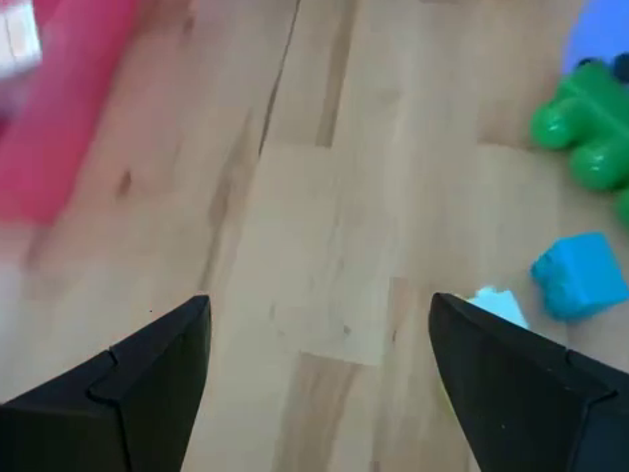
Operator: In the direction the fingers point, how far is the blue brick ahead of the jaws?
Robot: 77 mm
